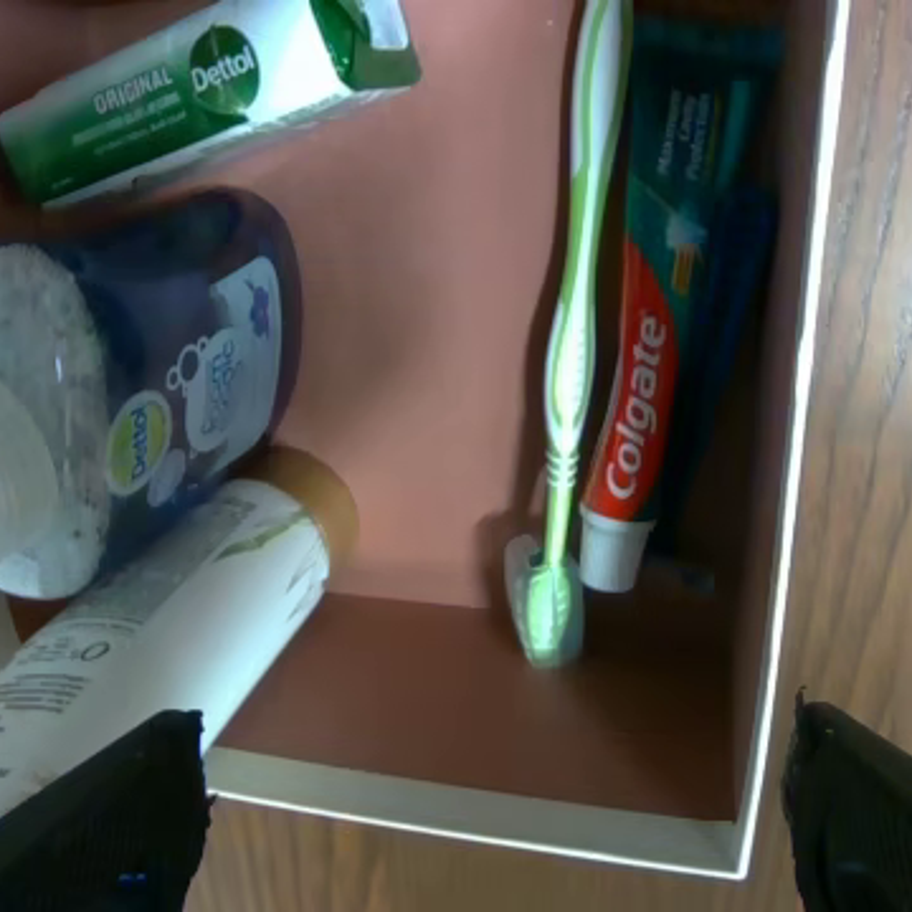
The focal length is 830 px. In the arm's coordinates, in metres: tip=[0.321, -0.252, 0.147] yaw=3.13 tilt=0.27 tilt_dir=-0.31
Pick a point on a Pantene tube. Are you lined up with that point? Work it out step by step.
Pantene tube: at (171, 637)
Going straight down, the gripper lands at: (607, 407)
Gap right in the picture ≈ -0.085 m
Gap up in the picture ≈ -0.038 m
Picture right, in the arm's axes = (cos(yaw), sin(yaw)) = (cos(3.13), sin(3.13)) = (-1.000, 0.012)
Picture up, in the arm's axes = (-sin(yaw), cos(yaw)) = (-0.012, -1.000)
Move = gap right × picture right + gap up × picture up = -0.085 × (-1.000, 0.012) + (-0.038) × (-0.012, -1.000) = (0.085, 0.037) m
New position = tip + move = (0.321, -0.252) + (0.085, 0.037) = (0.406, -0.215) m
Length of the move = √(0.085² + 0.037²) = 0.093 m
Lined up (within 0.02 m)? 0.093 ≥ 0.02, so no
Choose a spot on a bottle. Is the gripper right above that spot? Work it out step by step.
Bottle: at (62, 404)
Going straight down, the gripper lands at: (607, 407)
Gap right in the picture ≈ -0.095 m
Gap up in the picture ≈ 0.018 m
Picture right, in the arm's axes = (cos(yaw), sin(yaw)) = (cos(3.13), sin(3.13)) = (-1.000, 0.012)
Picture up, in the arm's axes = (-sin(yaw), cos(yaw)) = (-0.012, -1.000)
Move = gap right × picture right + gap up × picture up = -0.095 × (-1.000, 0.012) + 0.018 × (-0.012, -1.000) = (0.095, -0.019) m
New position = tip + move = (0.321, -0.252) + (0.095, -0.019) = (0.416, -0.271) m
Length of the move = √(0.095² + (-0.019)²) = 0.097 m
Lined up (within 0.02 m)? 0.097 ≥ 0.02, so no
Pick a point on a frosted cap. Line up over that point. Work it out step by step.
Frosted cap: at (614, 540)
Going straight down, the gripper lands at: (607, 407)
Gap right in the picture ≈ 0.005 m
Gap up in the picture ≈ -0.034 m
Picture right, in the arm's axes = (cos(yaw), sin(yaw)) = (cos(3.13), sin(3.13)) = (-1.000, 0.012)
Picture up, in the arm's axes = (-sin(yaw), cos(yaw)) = (-0.012, -1.000)
Move = gap right × picture right + gap up × picture up = 0.005 × (-1.000, 0.012) + (-0.034) × (-0.012, -1.000) = (-0.005, 0.034) m
New position = tip + move = (0.321, -0.252) + (-0.005, 0.034) = (0.316, -0.218) m
Length of the move = √((-0.005)² + 0.034²) = 0.034 m
Lined up before the move (within 0.02 m)? 0.034 ≥ 0.02, so no
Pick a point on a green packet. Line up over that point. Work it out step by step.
Green packet: at (254, 67)
Going straight down, the gripper lands at: (607, 407)
Gap right in the picture ≈ -0.072 m
Gap up in the picture ≈ 0.079 m
Picture right, in the arm's axes = (cos(yaw), sin(yaw)) = (cos(3.13), sin(3.13)) = (-1.000, 0.012)
Picture up, in the arm's axes = (-sin(yaw), cos(yaw)) = (-0.012, -1.000)
Move = gap right × picture right + gap up × picture up = -0.072 × (-1.000, 0.012) + 0.079 × (-0.012, -1.000) = (0.071, -0.080) m
New position = tip + move = (0.321, -0.252) + (0.071, -0.080) = (0.392, -0.332) m
Length of the move = √(0.071² + (-0.080)²) = 0.107 m
Lined up before the move (within 0.02 m)? 0.107 ≥ 0.02, so no
